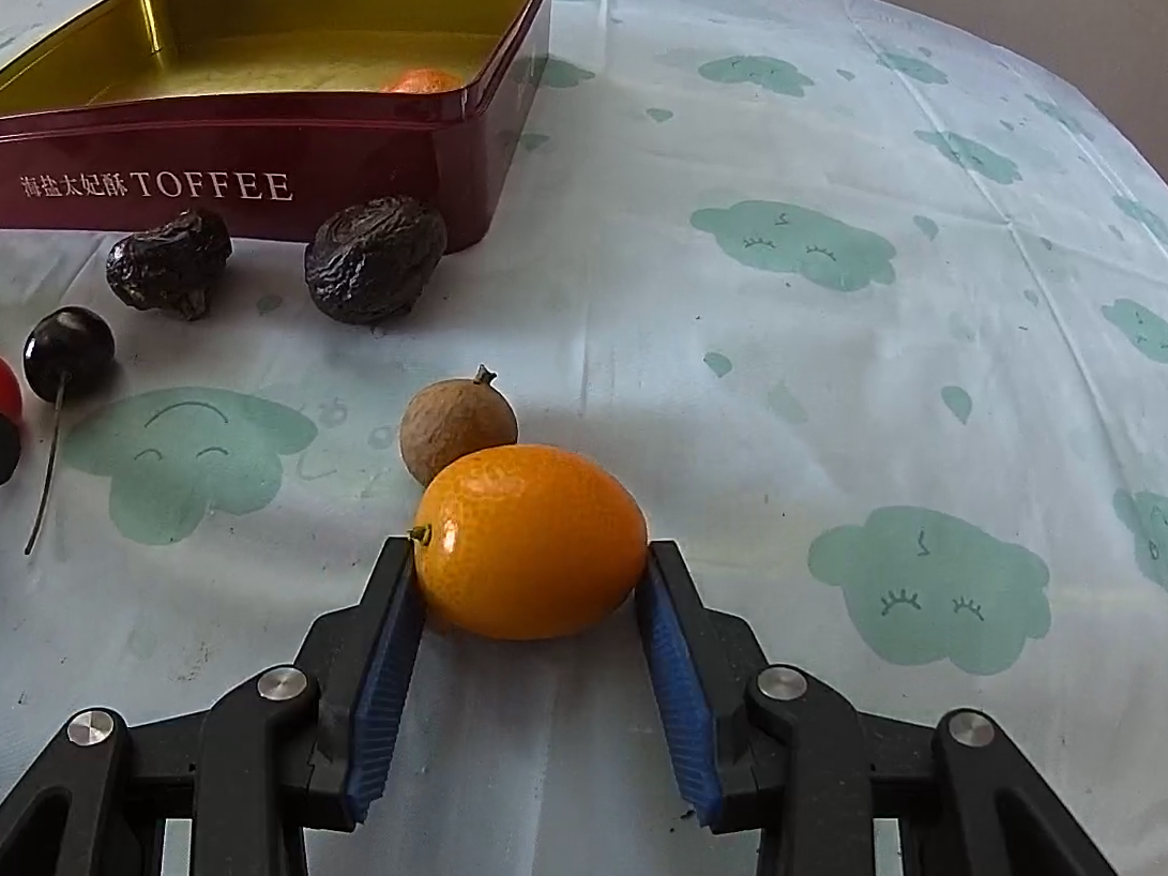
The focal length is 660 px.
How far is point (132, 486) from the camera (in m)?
0.137
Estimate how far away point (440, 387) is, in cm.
13.5
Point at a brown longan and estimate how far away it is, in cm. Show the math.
Position in the image: (459, 427)
Edges: (399, 449), (505, 398)
Size in the image = sqrt((505 - 399)^2 + (449 - 398)^2) = 118 px
True size: about 2.4 cm
Distance from the camera = focal length * true size / size in the image = 660 * 2.4 / 118 = 13.4 cm
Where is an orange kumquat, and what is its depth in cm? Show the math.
Position in the image: (531, 543)
Edges: (423, 541), (648, 541)
Size in the image = 648 - 423 = 225 px
True size: about 3.8 cm
Distance from the camera = focal length * true size / size in the image = 660 * 3.8 / 225 = 11.1 cm
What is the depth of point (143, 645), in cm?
11.3
